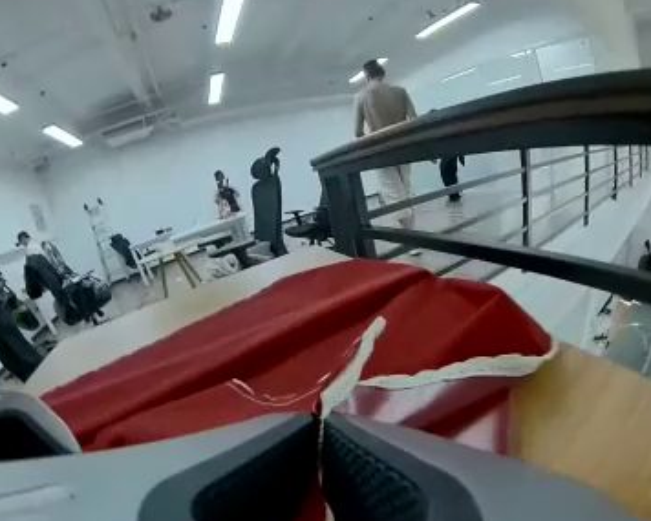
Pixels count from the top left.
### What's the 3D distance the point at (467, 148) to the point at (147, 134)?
I get 650.0 centimetres.

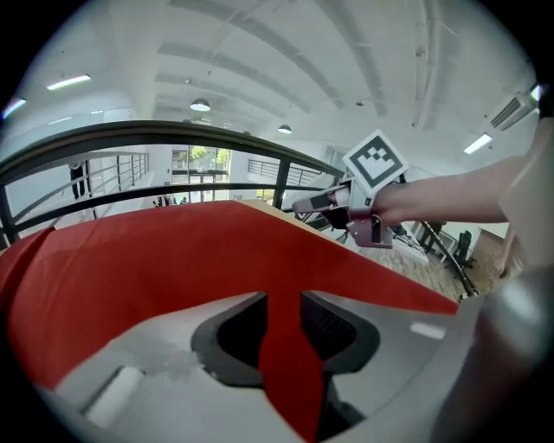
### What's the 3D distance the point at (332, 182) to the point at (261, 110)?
I get 455.5 centimetres.

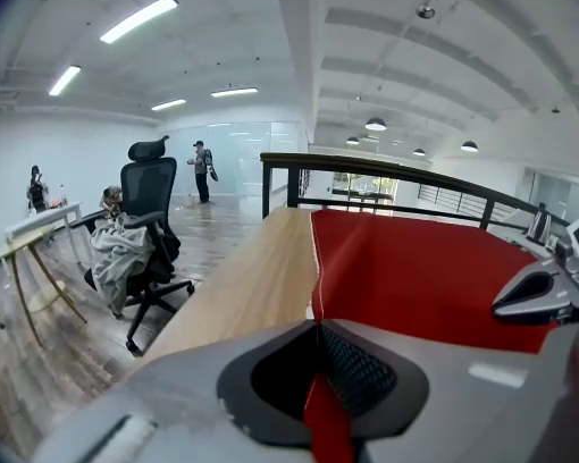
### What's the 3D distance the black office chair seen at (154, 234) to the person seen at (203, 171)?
I get 422.9 centimetres.

